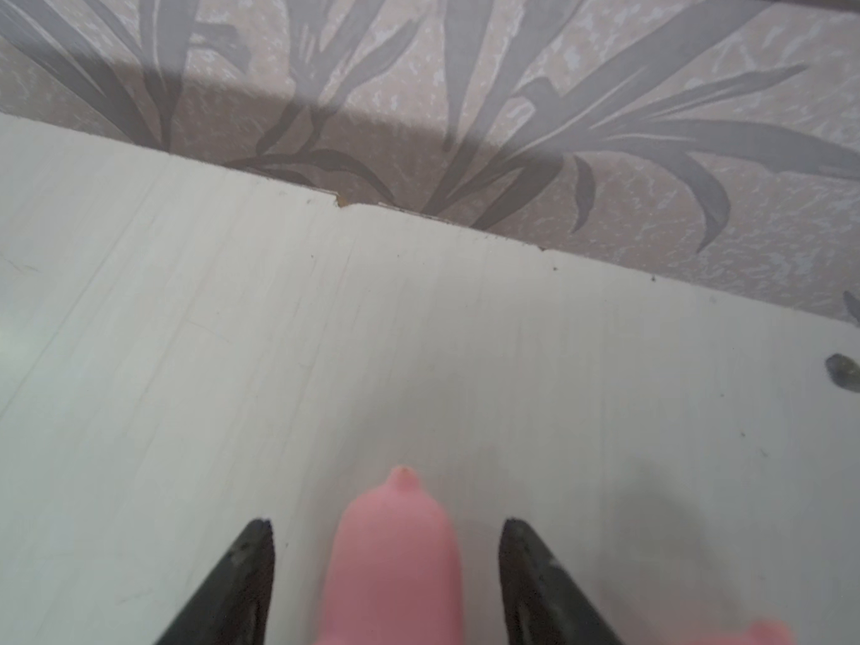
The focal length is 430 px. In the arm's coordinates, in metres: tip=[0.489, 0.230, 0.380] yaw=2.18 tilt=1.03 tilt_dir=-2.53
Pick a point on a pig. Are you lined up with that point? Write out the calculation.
Pig: at (391, 568)
Spot straight below the gripper: (376, 539)
Error right in the image ≈ 0.003 m
Error up in the image ≈ -0.006 m
Image right, in the arm's axes = (cos(yaw), sin(yaw)) = (cos(2.18), sin(2.18)) = (-0.572, 0.820)
Image up, in the arm's axes = (-sin(yaw), cos(yaw)) = (-0.820, -0.572)
Move = error right × image right + error up × image up = 0.003 × (-0.572, 0.820) + (-0.006) × (-0.820, -0.572) = (0.003, 0.006) m
New position = tip + move = (0.489, 0.230) + (0.003, 0.006) = (0.492, 0.236) m
Distance to move = √(0.003² + 0.006²) = 0.007 m
Lined up (within 0.02 m)? 0.007 < 0.02, so yes
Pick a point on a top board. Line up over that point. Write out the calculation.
Top board: at (120, 339)
Spot straight below the gripper: (376, 539)
Error right in the image ≈ -0.080 m
Error up in the image ≈ 0.052 m
Image right, in the arm's axes = (cos(yaw), sin(yaw)) = (cos(2.18), sin(2.18)) = (-0.572, 0.820)
Image up, in the arm's axes = (-sin(yaw), cos(yaw)) = (-0.820, -0.572)
Move = error right × image right + error up × image up = -0.080 × (-0.572, 0.820) + 0.052 × (-0.820, -0.572) = (0.003, -0.095) m
New position = tip + move = (0.489, 0.230) + (0.003, -0.095) = (0.492, 0.135) m
Distance to move = √(0.003² + (-0.095)²) = 0.095 m
Lined up already (within 0.02 m)? 0.095 ≥ 0.02, so no
